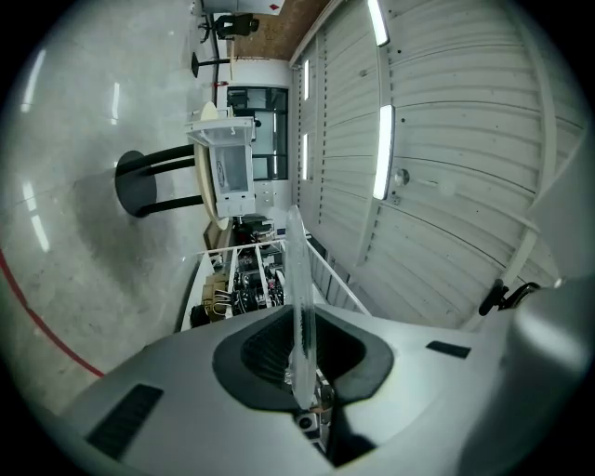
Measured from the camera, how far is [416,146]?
4.591 feet

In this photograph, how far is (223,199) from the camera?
841 millimetres

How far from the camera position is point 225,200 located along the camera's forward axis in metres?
0.846

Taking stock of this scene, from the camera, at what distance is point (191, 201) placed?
1.024 m

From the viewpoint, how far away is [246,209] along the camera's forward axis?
35.59 inches

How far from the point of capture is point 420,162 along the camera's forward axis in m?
1.424

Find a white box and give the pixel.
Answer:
(228, 162)

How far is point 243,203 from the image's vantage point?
88.6 centimetres

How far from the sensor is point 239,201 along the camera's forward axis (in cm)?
87.6
